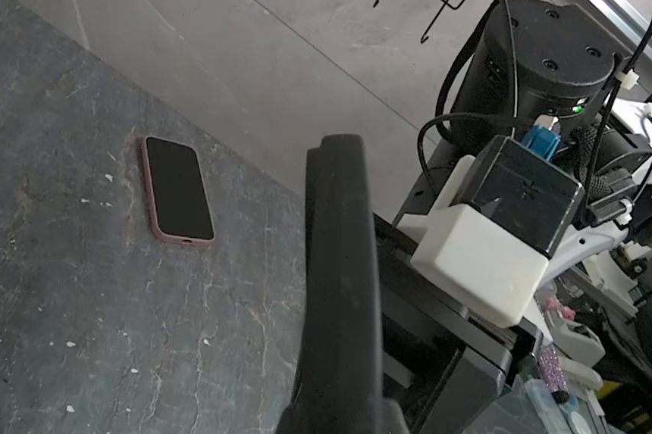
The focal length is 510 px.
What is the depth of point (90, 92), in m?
0.649
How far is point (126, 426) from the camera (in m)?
0.407
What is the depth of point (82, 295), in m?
0.457
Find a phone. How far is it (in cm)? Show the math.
Position in the image: (168, 160)
Opposite edges: (146, 196), (204, 186)
Size in pixels = √((204 - 146)² + (196 - 186)²) = 59 px
Physical size ≈ 7.1 cm
Depth = focal length × physical size / size in pixels = 510 × 7.1 / 59 = 61.4 cm
